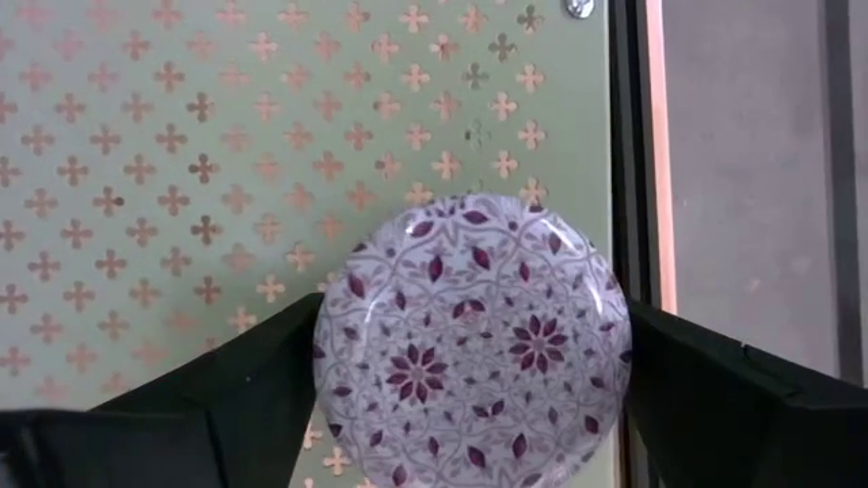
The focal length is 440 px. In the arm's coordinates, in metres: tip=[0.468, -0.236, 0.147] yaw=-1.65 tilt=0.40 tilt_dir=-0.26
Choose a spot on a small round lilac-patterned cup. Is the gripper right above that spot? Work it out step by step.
Small round lilac-patterned cup: pixel (472, 346)
Spot straight below the gripper: (474, 318)
Offset right in the image ≈ -0.006 m
Offset up in the image ≈ 0.000 m
Image right, in the arm's axes = (cos(yaw), sin(yaw)) = (cos(-1.65), sin(-1.65)) = (-0.079, -0.997)
Image up, in the arm's axes = (-sin(yaw), cos(yaw)) = (0.997, -0.079)
Move = offset right × image right + offset up × image up = -0.006 × (-0.079, -0.997) + 0.000 × (0.997, -0.079) = (0.000, 0.006) m
Goal = tip + move = (0.468, -0.236) + (0.000, 0.006) = (0.468, -0.230) m
Length of the move = √(0.000² + 0.006²) = 0.006 m
Lined up (within 0.02 m)? 0.006 < 0.02, so yes
